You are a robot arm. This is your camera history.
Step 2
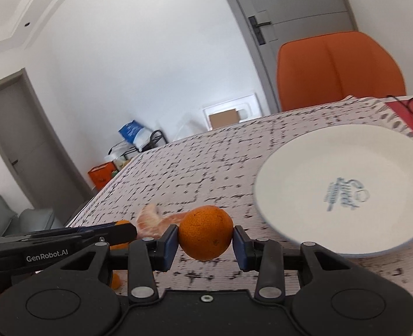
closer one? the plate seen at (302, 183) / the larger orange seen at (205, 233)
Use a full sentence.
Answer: Looking at the plate seen at (302, 183) and the larger orange seen at (205, 233), what sits nearer the lens is the larger orange.
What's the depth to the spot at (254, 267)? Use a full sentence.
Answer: The camera is separated from the spot at (254, 267) by 8.9 cm.
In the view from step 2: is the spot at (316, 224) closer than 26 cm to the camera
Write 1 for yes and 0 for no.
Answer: 1
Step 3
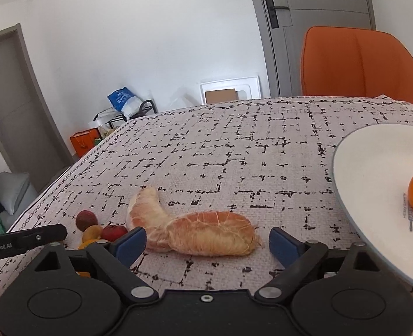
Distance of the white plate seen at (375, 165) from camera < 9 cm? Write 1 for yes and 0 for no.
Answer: 0
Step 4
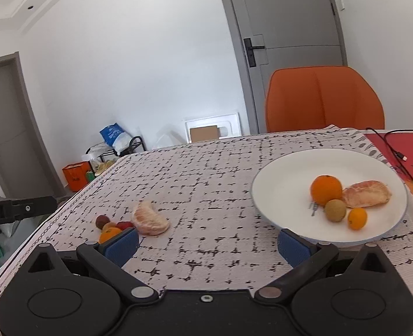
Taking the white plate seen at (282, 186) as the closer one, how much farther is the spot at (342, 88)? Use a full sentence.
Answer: The range offset of the spot at (342, 88) beyond the white plate seen at (282, 186) is 37.8 cm.
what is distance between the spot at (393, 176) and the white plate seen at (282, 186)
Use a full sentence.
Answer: Measured point to point, the spot at (393, 176) and the white plate seen at (282, 186) are 16.6 cm apart.
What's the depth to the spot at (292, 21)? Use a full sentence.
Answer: The camera sees the spot at (292, 21) at a depth of 129.1 cm.
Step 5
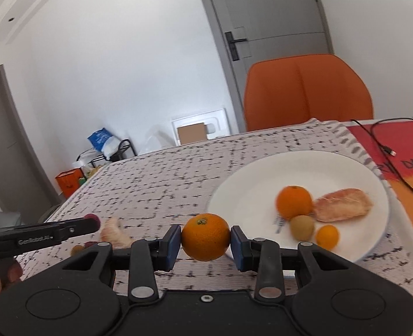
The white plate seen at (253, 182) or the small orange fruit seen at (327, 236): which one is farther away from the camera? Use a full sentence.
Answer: Depth comparison of the white plate seen at (253, 182) and the small orange fruit seen at (327, 236): the farther is the white plate.
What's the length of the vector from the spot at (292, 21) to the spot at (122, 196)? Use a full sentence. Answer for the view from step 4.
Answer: The vector from the spot at (292, 21) to the spot at (122, 196) has a length of 168.9 cm.
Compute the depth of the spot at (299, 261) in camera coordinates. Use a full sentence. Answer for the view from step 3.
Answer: The estimated depth of the spot at (299, 261) from the camera is 7.2 cm.
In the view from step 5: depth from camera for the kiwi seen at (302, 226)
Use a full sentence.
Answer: The scene depth at the kiwi seen at (302, 226) is 19.6 cm.
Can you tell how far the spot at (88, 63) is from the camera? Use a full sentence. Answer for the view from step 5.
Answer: Measured from the camera, the spot at (88, 63) is 169.1 cm away.
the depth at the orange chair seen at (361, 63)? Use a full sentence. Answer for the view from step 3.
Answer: The depth of the orange chair seen at (361, 63) is 51.2 cm.
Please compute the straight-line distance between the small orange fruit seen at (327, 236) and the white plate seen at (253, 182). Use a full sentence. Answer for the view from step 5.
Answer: The small orange fruit seen at (327, 236) and the white plate seen at (253, 182) sit about 13.6 cm from each other.
